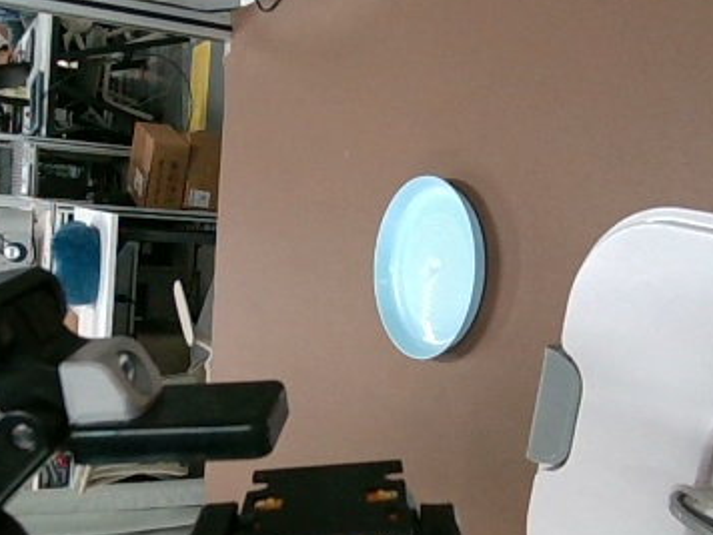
[request] Tell me the distance from the viewpoint to point <533, 281>. Report lengths in millimeters. A rough figure will do.
[reply] Approximately 659 mm
[request] Of the two, point <341, 435> and point <281, 349>, which is closest to the camera?
[reply] Point <341, 435>
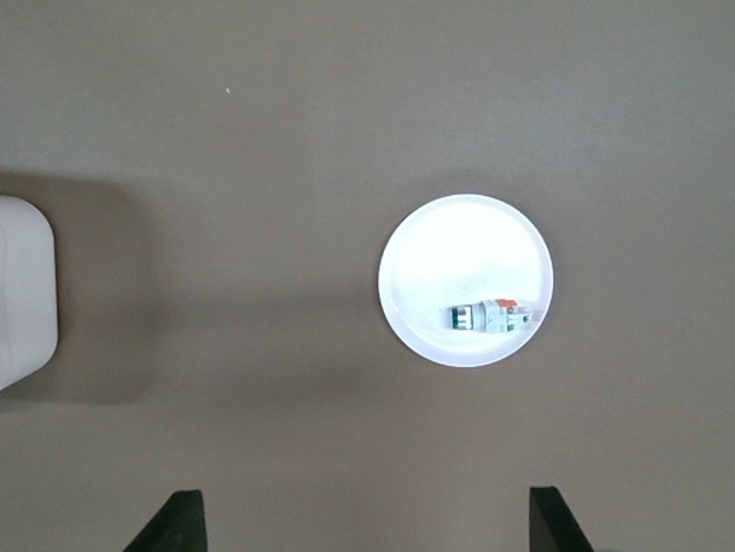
[request] Tell me the distance from the viewpoint to point <151, 500>. Report lengths in millimeters. A rough figure will do.
[reply] Approximately 665 mm
